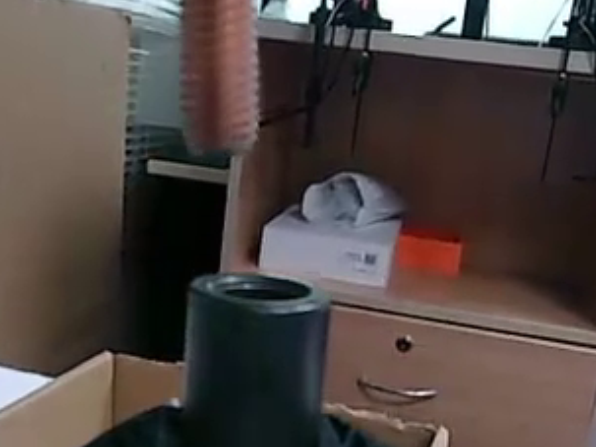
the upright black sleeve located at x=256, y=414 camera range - 12 centimeters
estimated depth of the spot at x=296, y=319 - 12 centimeters
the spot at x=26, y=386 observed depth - 47 centimeters
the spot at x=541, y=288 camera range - 129 centimeters
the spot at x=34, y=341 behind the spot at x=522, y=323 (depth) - 27 centimeters
